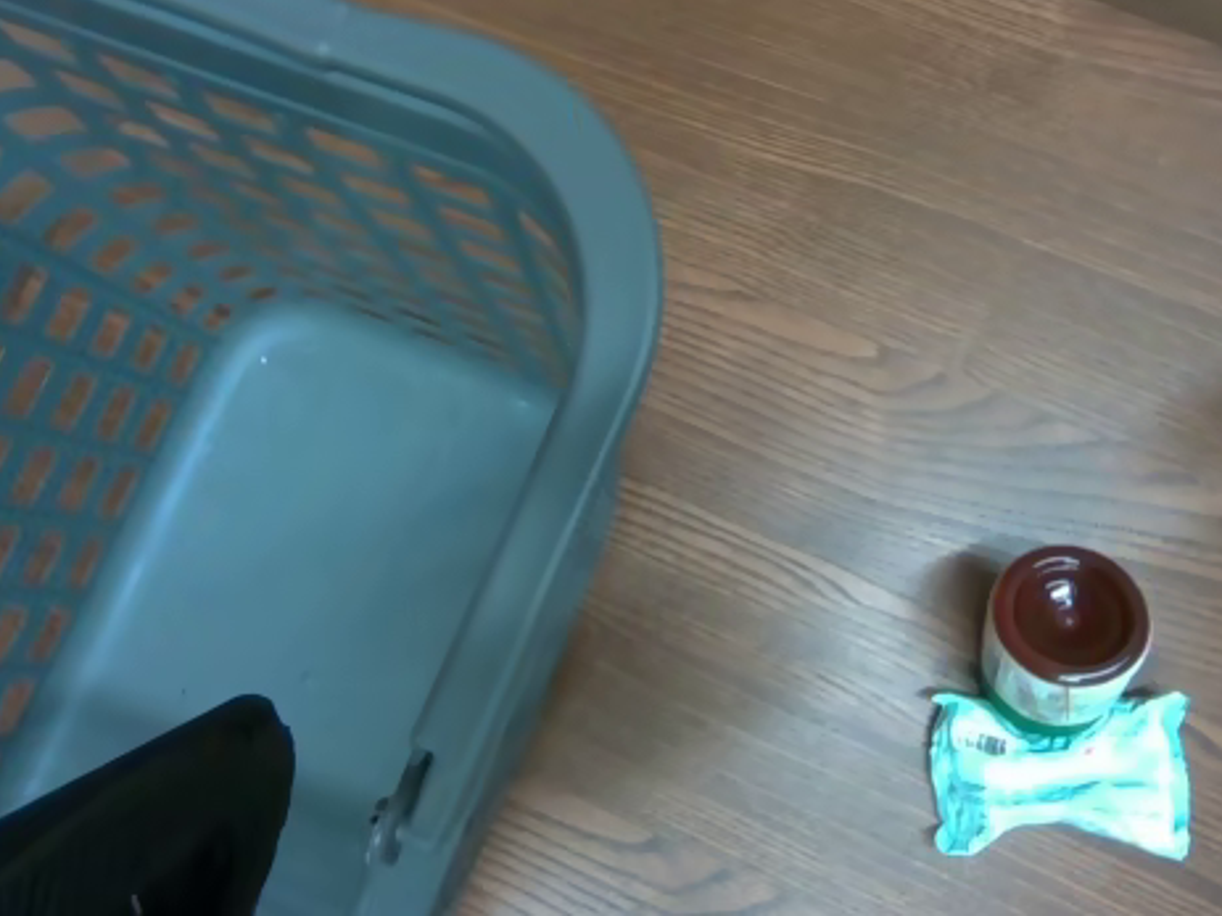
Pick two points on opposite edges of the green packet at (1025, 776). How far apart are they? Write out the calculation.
Physical size ≈ 11.9 cm
Endpoints: (932, 776), (1186, 776)
Size in the image = 1186 − 932 = 254 px
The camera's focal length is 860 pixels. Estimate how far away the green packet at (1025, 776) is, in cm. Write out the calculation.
Distance = focal length × physical size / size in the image = 860 × 11.9 / 254 = 40.3 cm
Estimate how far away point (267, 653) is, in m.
0.43
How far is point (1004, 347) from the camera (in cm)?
47.8
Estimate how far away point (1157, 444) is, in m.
0.47
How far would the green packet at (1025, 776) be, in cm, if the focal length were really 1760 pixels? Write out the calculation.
Distance = focal length × physical size / size in the image = 1760 × 11.9 / 254 = 82.5 cm
